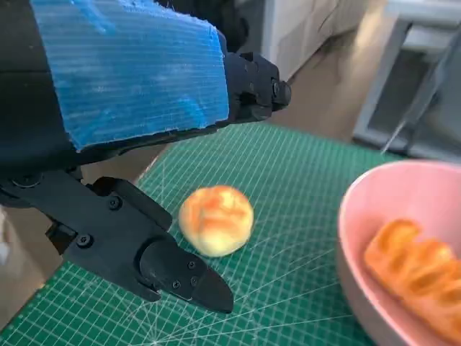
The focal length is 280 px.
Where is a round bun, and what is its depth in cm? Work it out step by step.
Location: (217, 214)
Edge pixels: (193, 193), (242, 245)
Span in the image = √((242 − 193)² + (245 − 193)²) = 71 px
True span ≈ 7.6 cm
Depth = focal length × true span / span in the image = 280 × 7.6 / 71 = 30.0 cm
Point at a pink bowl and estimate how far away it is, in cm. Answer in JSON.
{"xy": [420, 191], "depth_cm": 27.9}
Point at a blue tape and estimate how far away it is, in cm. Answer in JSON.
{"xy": [137, 66], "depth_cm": 6.1}
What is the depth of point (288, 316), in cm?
26.0
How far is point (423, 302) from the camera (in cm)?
22.4
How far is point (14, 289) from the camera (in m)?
0.312
